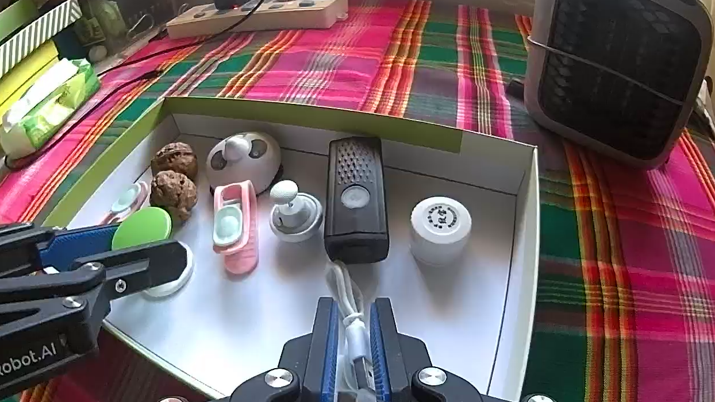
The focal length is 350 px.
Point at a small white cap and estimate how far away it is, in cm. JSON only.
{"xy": [440, 228], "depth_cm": 14.6}
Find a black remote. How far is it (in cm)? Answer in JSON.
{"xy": [356, 203], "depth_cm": 15.3}
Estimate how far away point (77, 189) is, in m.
0.166
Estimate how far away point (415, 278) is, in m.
0.152
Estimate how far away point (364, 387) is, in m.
0.113
